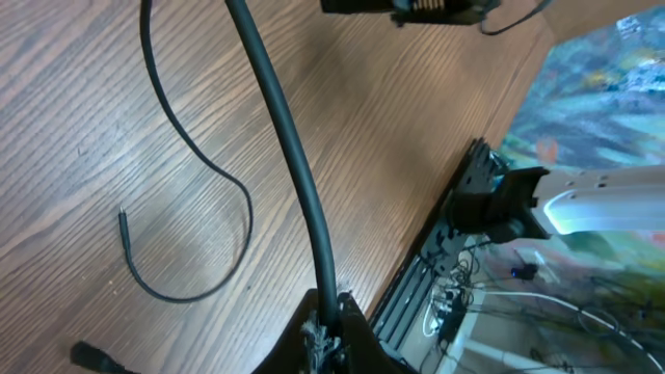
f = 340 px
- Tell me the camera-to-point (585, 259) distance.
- That's 1.390 metres.
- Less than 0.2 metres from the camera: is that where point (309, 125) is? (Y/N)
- N.
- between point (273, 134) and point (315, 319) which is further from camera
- Point (273, 134) is the more distant one.
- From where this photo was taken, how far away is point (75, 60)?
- Point (75, 60) sits about 0.323 metres away.
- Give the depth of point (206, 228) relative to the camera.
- Approximately 0.372 metres.
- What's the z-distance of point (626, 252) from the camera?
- The camera is 1.234 metres from point (626, 252).
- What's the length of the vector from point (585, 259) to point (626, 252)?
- It's about 0.169 metres.
